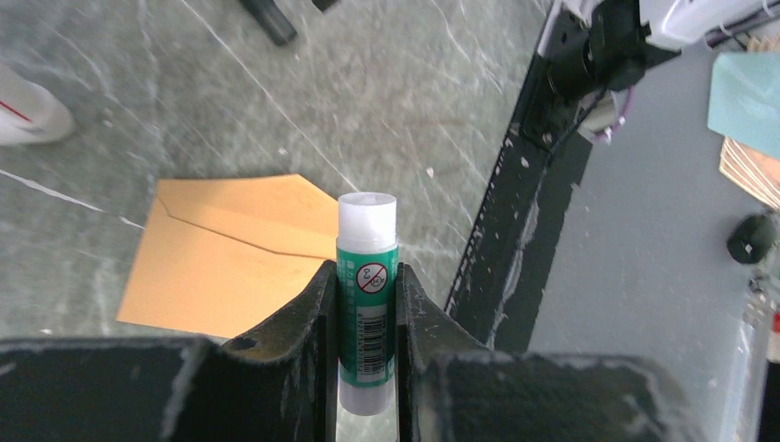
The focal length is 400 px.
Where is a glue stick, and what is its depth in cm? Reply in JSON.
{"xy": [367, 221], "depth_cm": 11.2}
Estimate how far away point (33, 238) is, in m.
0.310
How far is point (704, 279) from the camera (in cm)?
59.7
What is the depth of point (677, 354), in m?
0.562
